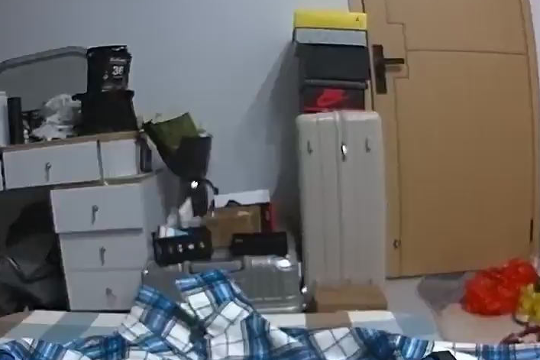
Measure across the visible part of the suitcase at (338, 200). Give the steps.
Actual span ≈ 27.7 cm
Edge pixels: (301, 202), (385, 198)
Span in pixels = √((385 - 301)² + (202 - 198)²) = 84 px
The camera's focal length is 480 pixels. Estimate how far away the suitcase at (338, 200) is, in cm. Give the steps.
Distance = focal length · actual span / span in pixels = 480 · 27.7 / 84 = 158.3 cm
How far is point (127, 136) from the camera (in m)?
1.63
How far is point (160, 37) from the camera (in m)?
1.93
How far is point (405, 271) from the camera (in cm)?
200.1
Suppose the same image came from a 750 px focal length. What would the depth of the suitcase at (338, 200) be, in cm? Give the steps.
Distance = focal length · actual span / span in pixels = 750 · 27.7 / 84 = 247.3 cm
